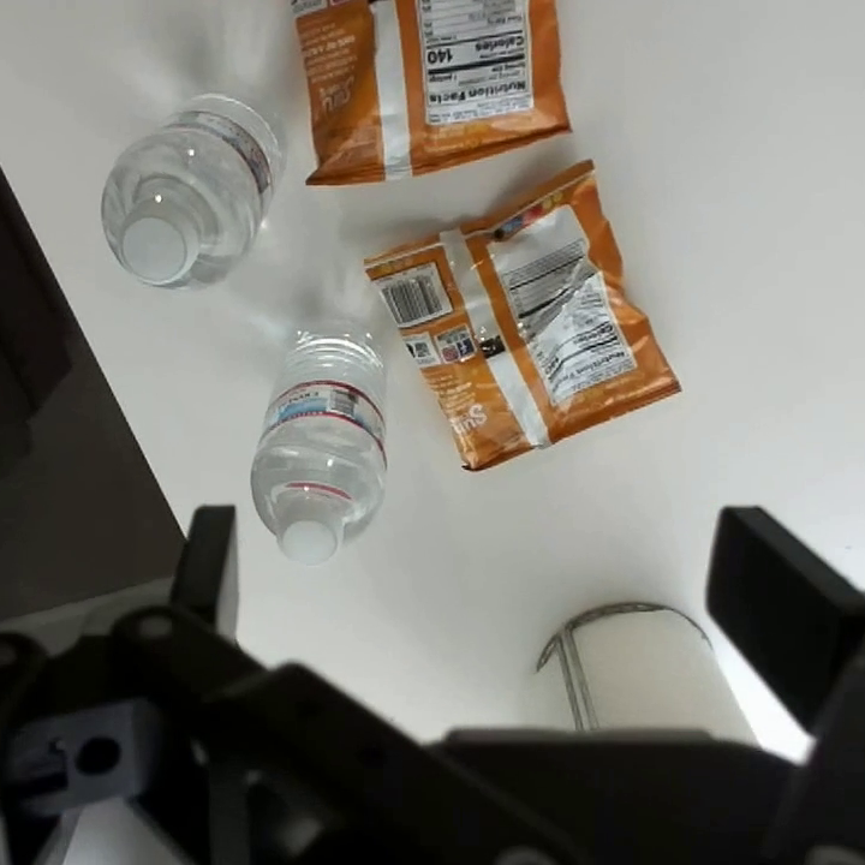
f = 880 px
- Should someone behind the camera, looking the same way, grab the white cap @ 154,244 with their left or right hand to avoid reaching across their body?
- left
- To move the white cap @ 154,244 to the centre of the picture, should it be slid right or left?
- right
